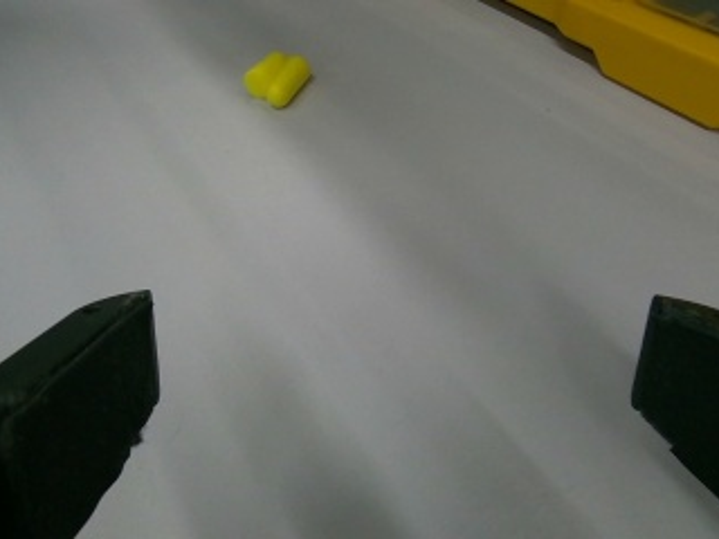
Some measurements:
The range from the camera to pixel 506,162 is 18.5 cm.
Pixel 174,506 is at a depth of 12.2 cm.
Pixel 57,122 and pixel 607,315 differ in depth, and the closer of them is pixel 607,315.
